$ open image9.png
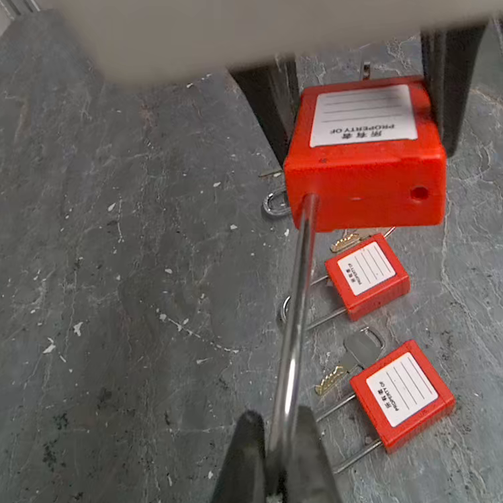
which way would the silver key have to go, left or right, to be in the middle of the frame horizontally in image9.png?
left
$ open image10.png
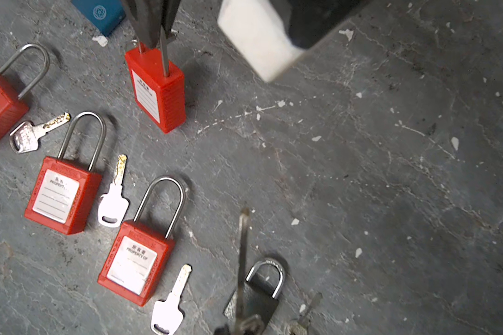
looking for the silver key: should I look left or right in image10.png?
left
